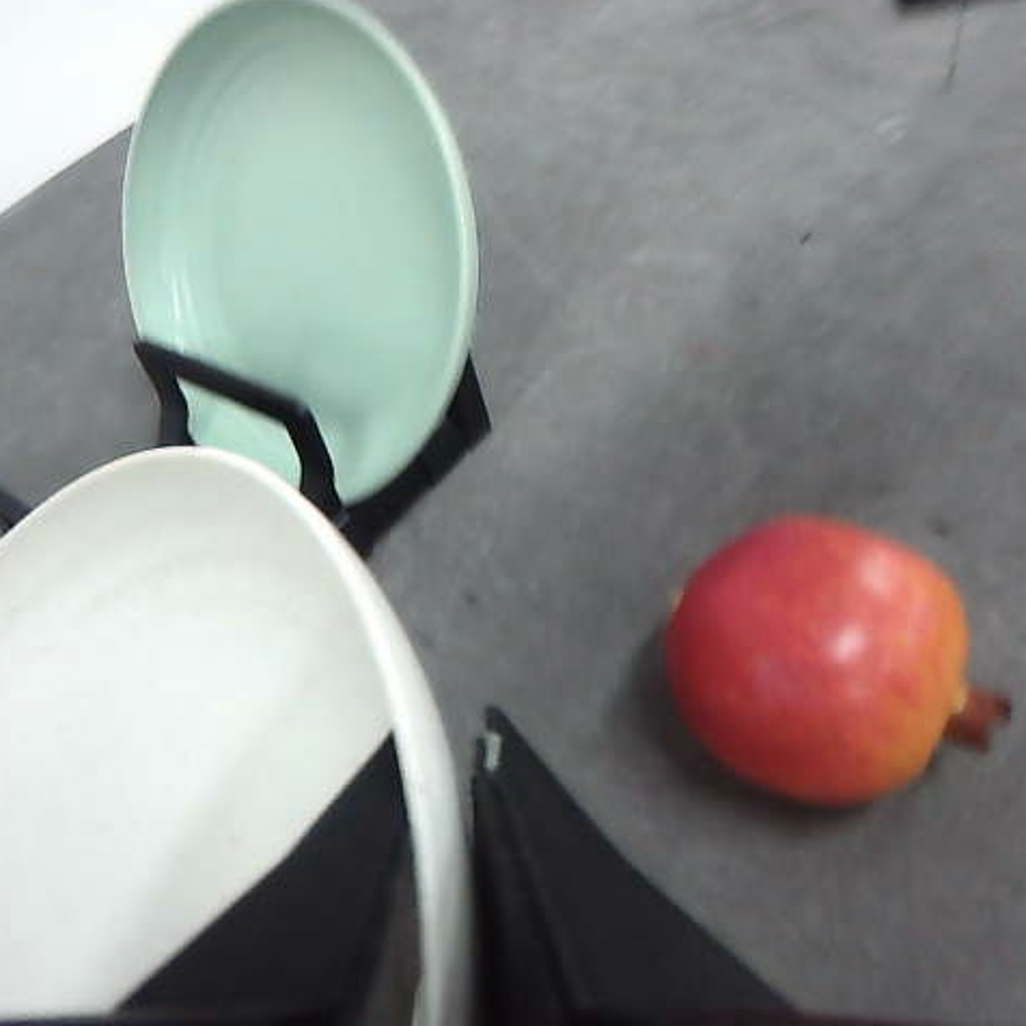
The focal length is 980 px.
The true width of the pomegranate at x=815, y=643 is 7.9 centimetres.
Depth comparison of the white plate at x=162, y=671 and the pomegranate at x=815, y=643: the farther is the pomegranate.
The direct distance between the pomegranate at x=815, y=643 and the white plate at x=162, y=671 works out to 16.3 centimetres.
